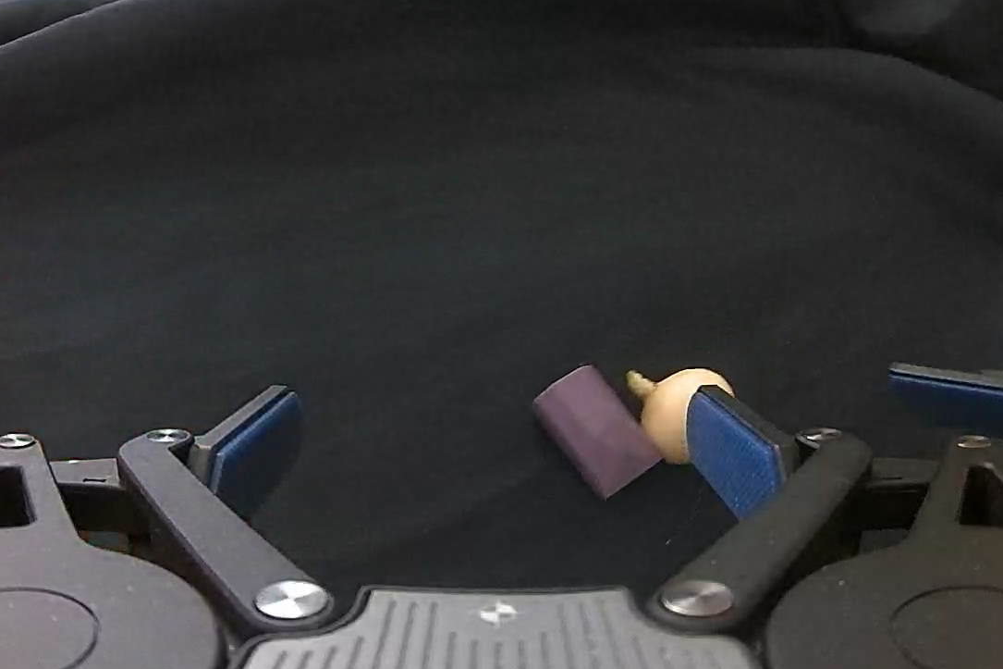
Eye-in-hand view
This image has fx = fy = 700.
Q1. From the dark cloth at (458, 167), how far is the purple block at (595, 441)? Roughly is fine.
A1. Straight-line distance, the dark cloth at (458, 167) to the purple block at (595, 441): 119 mm.

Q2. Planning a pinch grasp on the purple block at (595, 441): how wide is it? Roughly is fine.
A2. The true width of the purple block at (595, 441) is 24 mm.

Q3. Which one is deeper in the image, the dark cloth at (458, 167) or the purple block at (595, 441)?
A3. Given the purple block at (595, 441) and the dark cloth at (458, 167), the farther one from the lens is the dark cloth.

